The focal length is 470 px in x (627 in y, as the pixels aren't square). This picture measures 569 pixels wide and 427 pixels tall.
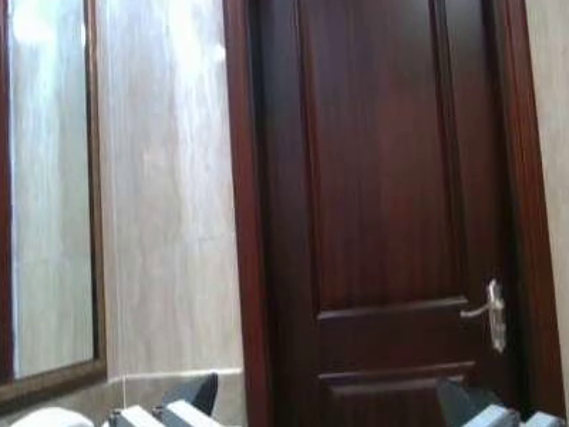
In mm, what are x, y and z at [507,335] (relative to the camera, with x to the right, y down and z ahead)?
(601, 247, 1219)

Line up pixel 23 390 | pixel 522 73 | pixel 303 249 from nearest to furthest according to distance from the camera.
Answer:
pixel 23 390 → pixel 522 73 → pixel 303 249

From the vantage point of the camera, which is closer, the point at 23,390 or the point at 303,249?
the point at 23,390

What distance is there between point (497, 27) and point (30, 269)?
144.7 centimetres

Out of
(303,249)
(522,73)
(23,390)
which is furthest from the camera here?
(303,249)

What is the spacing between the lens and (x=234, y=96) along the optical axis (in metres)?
1.332

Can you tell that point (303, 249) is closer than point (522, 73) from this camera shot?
No

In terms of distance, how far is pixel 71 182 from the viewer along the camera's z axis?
1.445 meters

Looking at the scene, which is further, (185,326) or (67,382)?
(185,326)

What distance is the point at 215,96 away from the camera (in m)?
1.377

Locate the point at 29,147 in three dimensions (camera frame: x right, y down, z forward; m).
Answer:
(-0.797, -0.154, 1.476)

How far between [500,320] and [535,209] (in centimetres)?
24.5

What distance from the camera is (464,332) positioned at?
1.252 m

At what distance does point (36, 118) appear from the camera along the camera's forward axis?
1.482m

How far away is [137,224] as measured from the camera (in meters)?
1.385

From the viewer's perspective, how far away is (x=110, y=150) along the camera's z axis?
142.9 centimetres

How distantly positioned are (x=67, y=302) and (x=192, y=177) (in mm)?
477

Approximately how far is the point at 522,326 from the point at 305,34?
877 millimetres

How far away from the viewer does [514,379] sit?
120.7 cm

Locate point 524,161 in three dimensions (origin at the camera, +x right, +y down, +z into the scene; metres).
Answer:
(0.606, -0.099, 1.149)

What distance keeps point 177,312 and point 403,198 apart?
692 mm

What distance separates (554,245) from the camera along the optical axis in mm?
1135

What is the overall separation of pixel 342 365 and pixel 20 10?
51.42 inches
